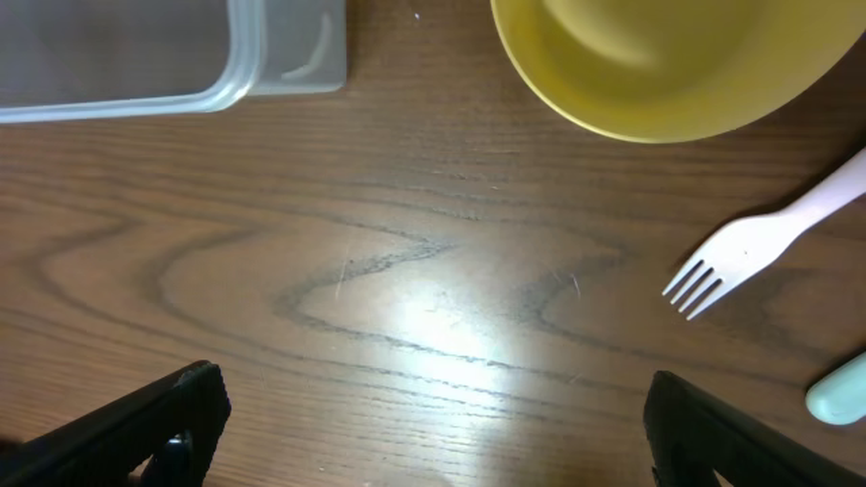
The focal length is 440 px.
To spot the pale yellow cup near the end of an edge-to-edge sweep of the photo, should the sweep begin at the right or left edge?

left

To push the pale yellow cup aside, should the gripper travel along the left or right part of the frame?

right

